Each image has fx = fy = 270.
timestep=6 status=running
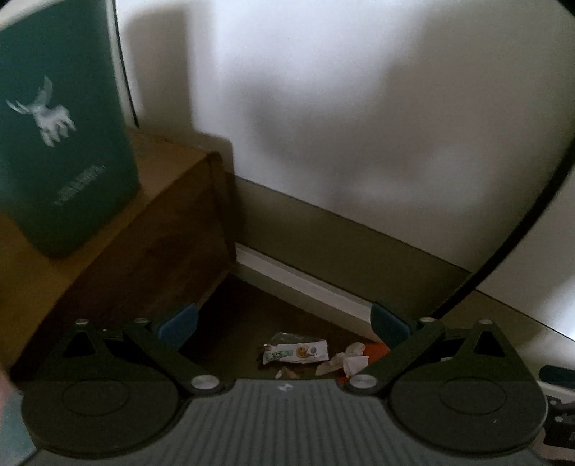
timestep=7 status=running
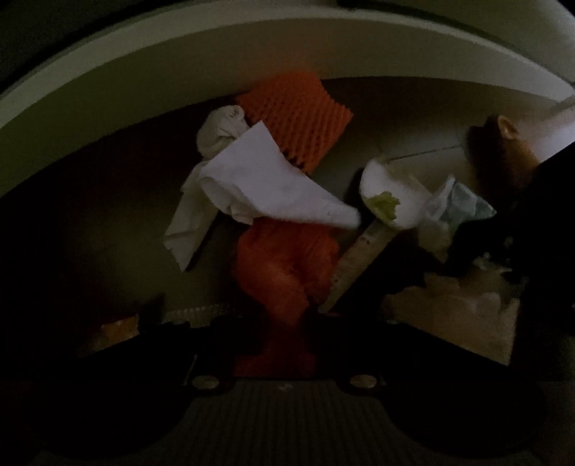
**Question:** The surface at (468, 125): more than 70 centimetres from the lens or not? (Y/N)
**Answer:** N

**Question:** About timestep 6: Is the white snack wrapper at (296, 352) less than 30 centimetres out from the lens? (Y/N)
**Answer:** N

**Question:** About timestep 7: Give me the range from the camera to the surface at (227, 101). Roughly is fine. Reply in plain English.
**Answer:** Around 24 centimetres.

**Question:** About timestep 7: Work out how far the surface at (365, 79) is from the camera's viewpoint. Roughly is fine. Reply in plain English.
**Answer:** Depth: 28 centimetres.

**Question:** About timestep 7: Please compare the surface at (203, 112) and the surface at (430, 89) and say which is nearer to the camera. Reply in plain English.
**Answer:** The surface at (203, 112) is the nearer one.

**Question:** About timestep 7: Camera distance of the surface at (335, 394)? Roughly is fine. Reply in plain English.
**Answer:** About 6 centimetres from the camera.

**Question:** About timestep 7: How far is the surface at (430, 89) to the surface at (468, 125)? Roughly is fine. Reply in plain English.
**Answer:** ~7 centimetres

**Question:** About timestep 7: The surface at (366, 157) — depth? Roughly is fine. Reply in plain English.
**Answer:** Somewhere near 26 centimetres.

